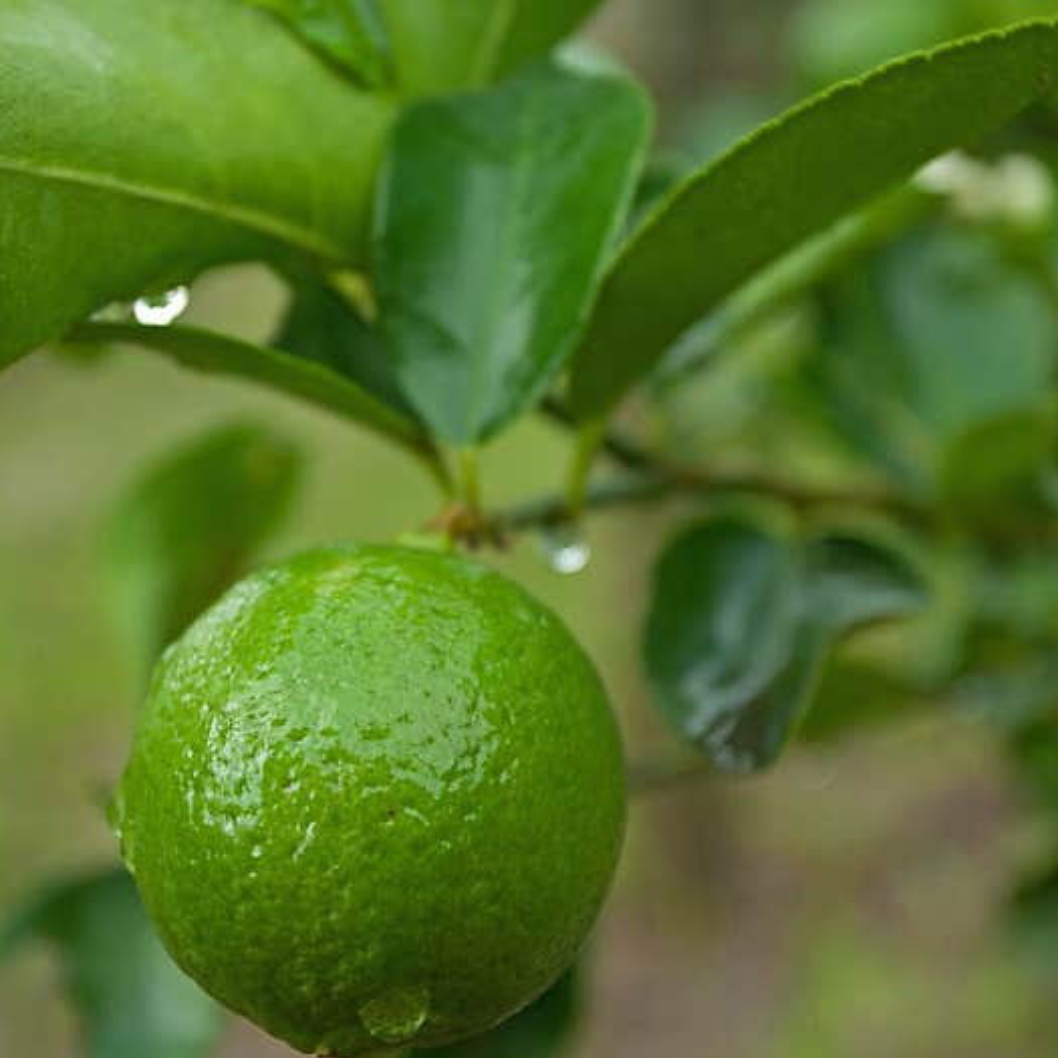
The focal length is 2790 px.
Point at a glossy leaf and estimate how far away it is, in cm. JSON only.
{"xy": [500, 238], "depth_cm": 29.8}
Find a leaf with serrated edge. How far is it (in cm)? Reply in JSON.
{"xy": [262, 371], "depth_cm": 28.5}
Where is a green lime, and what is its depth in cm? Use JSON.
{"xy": [375, 801], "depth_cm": 25.0}
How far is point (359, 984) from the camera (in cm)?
25.1
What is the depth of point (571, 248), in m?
0.293
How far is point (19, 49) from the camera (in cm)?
25.6
